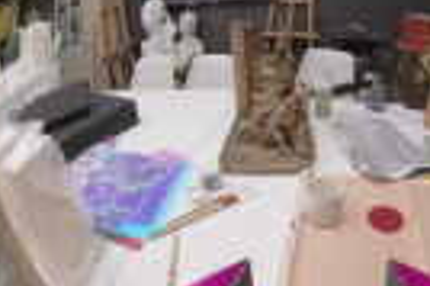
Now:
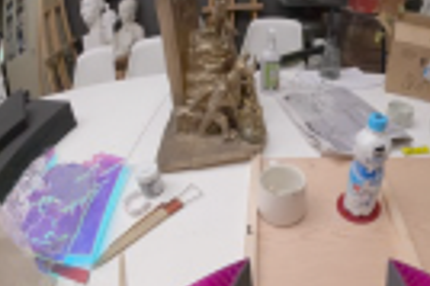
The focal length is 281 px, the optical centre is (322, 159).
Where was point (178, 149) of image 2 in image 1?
[237, 155]
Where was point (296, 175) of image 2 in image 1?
[336, 185]
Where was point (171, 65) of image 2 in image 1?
[239, 85]
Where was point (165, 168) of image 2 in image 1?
[225, 169]
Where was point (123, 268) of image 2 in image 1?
[177, 242]
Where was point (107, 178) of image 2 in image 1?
[171, 170]
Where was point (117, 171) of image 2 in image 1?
[180, 166]
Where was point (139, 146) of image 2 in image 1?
[201, 149]
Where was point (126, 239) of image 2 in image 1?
[183, 220]
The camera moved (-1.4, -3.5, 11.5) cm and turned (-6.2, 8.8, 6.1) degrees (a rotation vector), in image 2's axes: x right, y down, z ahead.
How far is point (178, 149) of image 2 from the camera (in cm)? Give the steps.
In image 1: (237, 155)
Lens distortion: too large to triangulate
Estimated depth ≈ 60.8 cm
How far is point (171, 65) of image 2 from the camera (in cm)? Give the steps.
In image 1: (239, 85)
Lens distortion: too large to triangulate
Estimated depth ≈ 57.3 cm
